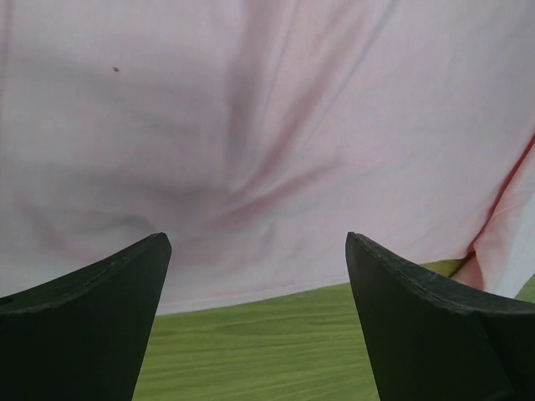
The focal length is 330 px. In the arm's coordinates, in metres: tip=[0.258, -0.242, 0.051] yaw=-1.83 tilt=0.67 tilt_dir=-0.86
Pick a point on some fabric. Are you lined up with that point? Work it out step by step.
Fabric: at (255, 129)
Spot straight below the gripper: (230, 211)
Offset right in the picture: about 0.015 m
Offset up in the picture: about 0.044 m
Picture right, in the arm's axes = (cos(yaw), sin(yaw)) = (cos(-1.83), sin(-1.83)) = (-0.256, -0.967)
Picture up, in the arm's axes = (-sin(yaw), cos(yaw)) = (0.967, -0.256)
Move = offset right * picture right + offset up * picture up = 0.015 * (-0.256, -0.967) + 0.044 * (0.967, -0.256) = (0.039, -0.026) m
Target = tip + move = (0.258, -0.242) + (0.039, -0.026) = (0.297, -0.268) m
Length of the move = sqrt(0.039^2 + (-0.026)^2) = 0.047 m
Lined up (within 0.02 m)? 0.047 >= 0.02, so no
